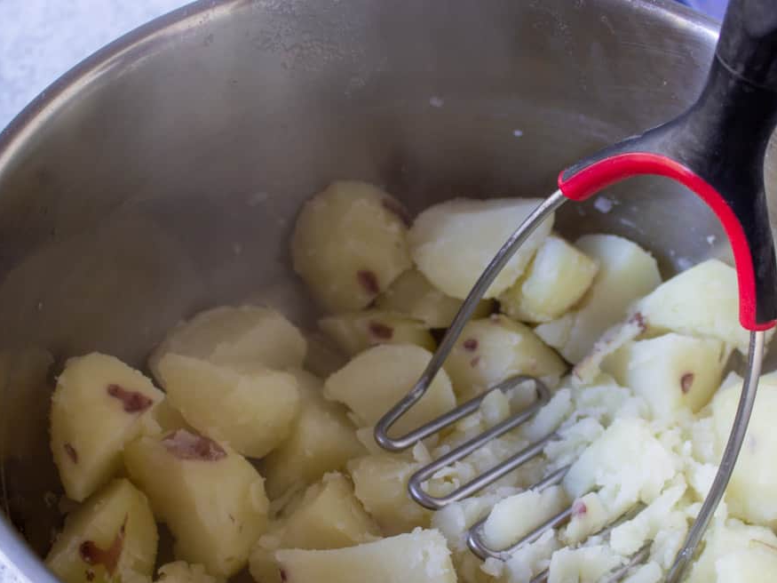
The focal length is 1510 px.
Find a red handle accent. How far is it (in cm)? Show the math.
Position in the image: (689, 180)
Edge pixels: (602, 159), (774, 321)
Size in pixels = sqrt((774 - 602)**2 + (321 - 159)**2) = 236 px
Actual size ~ 6.1 cm
Distance from the camera = focal length * actual size / size in pixels = 1510 * 6.1 / 236 = 39.0 cm
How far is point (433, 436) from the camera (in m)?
0.47
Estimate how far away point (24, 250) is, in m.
0.42
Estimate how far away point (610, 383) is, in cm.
47.0
